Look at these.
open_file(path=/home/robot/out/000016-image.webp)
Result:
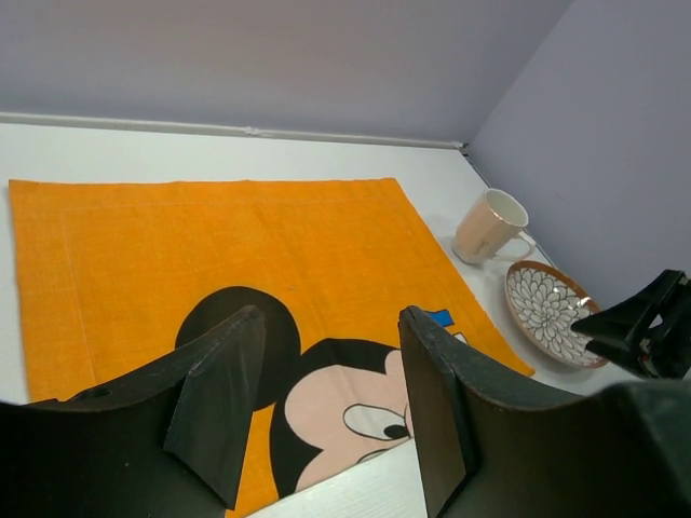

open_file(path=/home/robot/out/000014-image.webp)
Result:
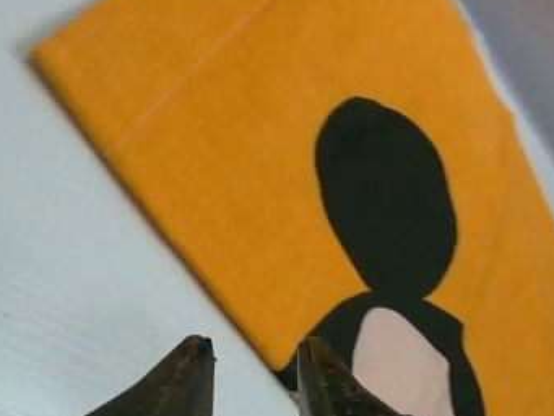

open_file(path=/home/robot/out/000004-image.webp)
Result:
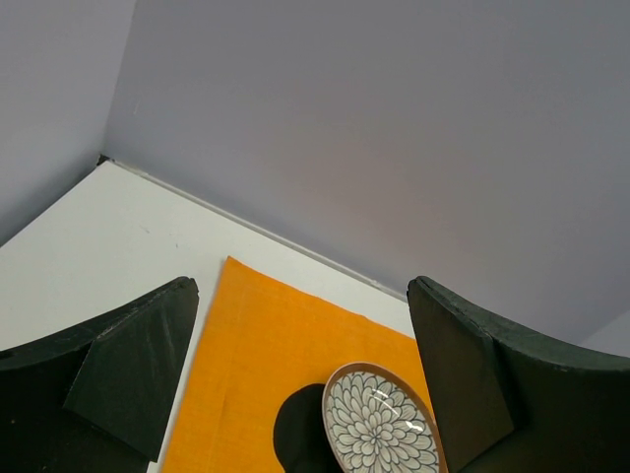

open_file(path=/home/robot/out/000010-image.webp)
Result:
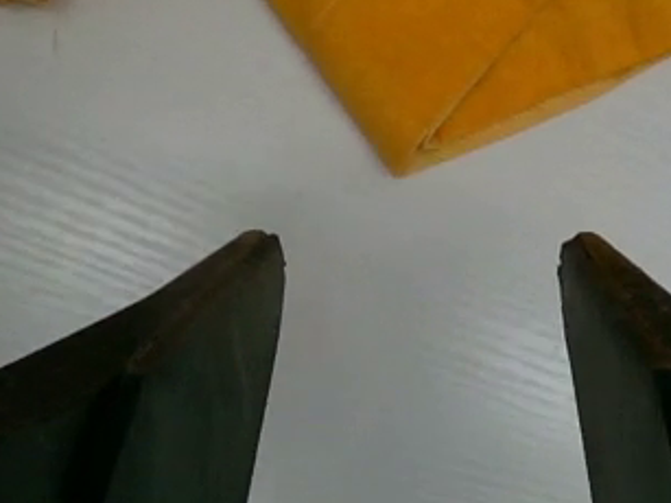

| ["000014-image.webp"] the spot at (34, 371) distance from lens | 20.0 centimeters |
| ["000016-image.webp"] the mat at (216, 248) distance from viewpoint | 52.6 centimeters |
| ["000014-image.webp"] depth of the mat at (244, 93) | 31.7 centimeters |
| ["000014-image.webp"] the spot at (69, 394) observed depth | 20.6 centimeters |
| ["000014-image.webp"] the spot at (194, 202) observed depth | 27.3 centimeters |
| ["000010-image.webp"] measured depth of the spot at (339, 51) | 25.1 centimeters |
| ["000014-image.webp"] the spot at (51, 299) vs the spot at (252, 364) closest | The spot at (51, 299) |
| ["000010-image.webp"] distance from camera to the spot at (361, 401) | 26.0 centimeters |
